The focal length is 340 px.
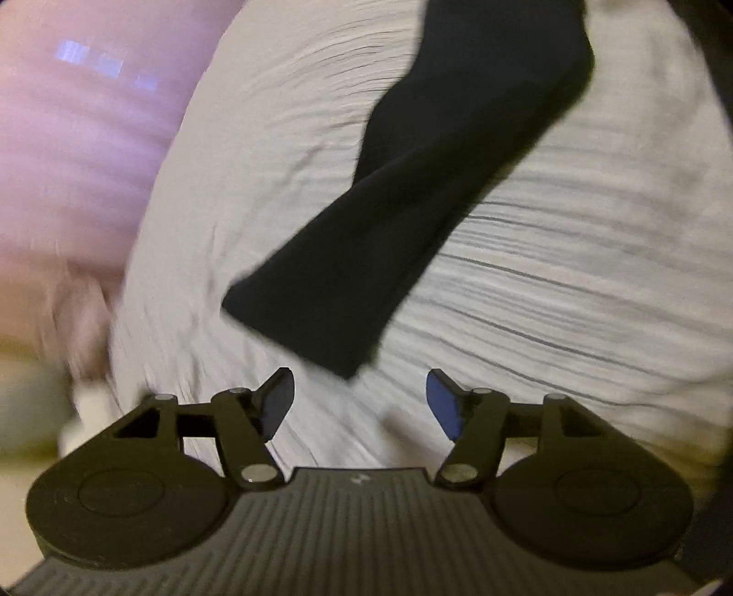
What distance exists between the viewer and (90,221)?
1059 mm

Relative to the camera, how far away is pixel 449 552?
42 mm

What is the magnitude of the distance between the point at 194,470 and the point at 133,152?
1.554 meters

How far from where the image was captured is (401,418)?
0.167 metres

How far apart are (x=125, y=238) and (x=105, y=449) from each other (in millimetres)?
1490

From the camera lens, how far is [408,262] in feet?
0.591

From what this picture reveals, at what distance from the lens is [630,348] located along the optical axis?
0.104 metres

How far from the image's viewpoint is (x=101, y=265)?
1.141 metres

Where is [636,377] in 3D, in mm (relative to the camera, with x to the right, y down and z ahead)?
(108, 31, 100)

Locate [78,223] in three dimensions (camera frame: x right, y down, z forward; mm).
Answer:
(-1168, -314, 1023)

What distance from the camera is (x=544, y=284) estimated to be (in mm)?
133

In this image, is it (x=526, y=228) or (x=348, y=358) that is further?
(x=348, y=358)

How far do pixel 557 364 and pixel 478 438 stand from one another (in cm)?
7.2

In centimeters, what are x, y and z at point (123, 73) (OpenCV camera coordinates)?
(-102.7, -97.4, 95.5)

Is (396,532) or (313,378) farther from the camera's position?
(313,378)

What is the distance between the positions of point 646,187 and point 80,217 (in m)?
1.603

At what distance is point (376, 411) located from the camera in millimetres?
178

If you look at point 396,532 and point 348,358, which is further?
point 348,358

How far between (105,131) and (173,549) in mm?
1593

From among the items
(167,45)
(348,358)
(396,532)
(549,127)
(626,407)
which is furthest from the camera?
(167,45)

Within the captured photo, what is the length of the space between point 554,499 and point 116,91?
1691mm

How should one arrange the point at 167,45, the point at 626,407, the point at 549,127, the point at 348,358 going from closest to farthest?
the point at 626,407 → the point at 549,127 → the point at 348,358 → the point at 167,45

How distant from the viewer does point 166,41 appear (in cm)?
101.8
